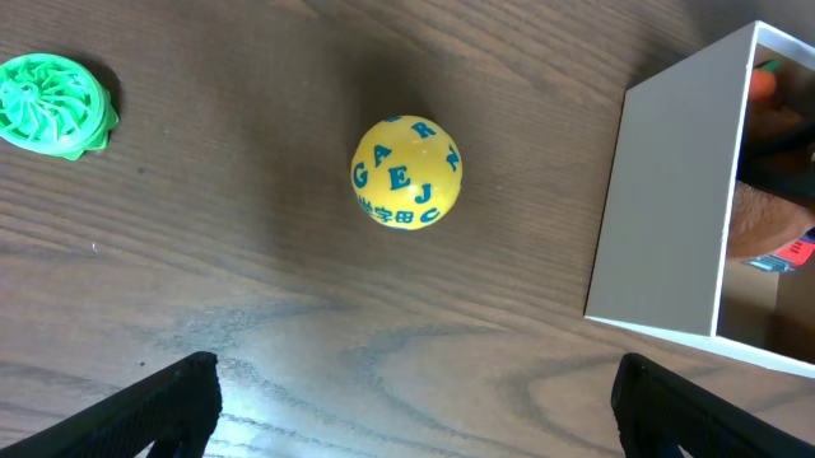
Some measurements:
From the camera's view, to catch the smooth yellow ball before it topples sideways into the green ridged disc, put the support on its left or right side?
left
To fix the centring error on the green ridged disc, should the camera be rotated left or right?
left
